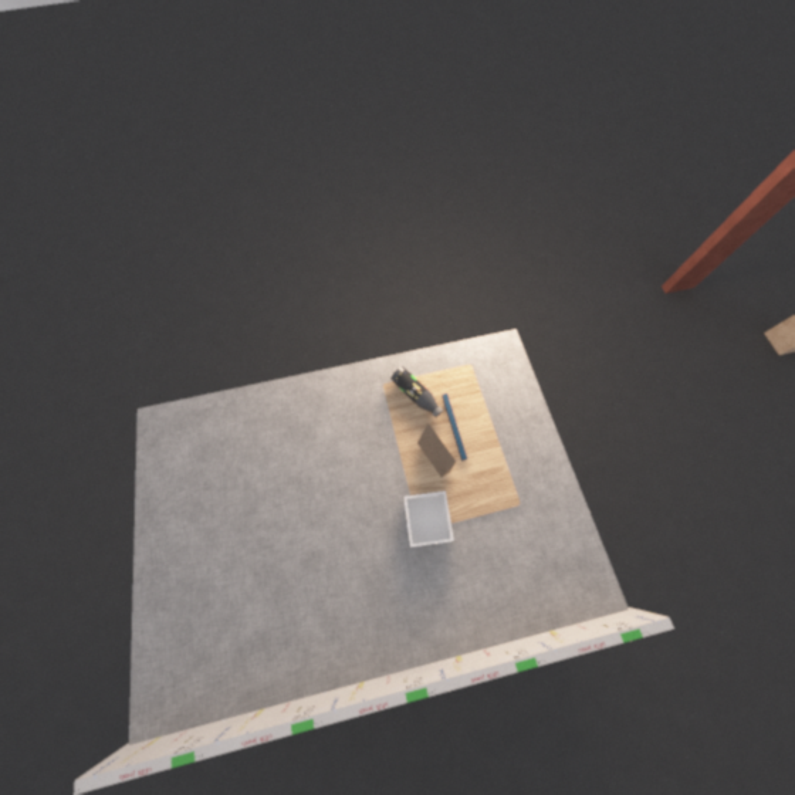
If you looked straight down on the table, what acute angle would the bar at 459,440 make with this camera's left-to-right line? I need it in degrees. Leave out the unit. 77
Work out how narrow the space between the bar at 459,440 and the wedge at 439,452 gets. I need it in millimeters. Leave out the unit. 42
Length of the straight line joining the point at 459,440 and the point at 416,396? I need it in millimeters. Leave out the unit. 164
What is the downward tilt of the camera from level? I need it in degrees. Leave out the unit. 68
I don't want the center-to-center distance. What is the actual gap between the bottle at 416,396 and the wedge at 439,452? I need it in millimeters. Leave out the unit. 56
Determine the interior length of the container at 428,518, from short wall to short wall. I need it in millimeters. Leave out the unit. 106
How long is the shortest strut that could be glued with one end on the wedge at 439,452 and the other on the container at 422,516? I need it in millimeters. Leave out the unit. 41
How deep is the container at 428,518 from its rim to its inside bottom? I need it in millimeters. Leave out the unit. 41
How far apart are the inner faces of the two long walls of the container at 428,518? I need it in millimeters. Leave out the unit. 92
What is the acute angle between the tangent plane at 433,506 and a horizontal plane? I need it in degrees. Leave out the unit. 1
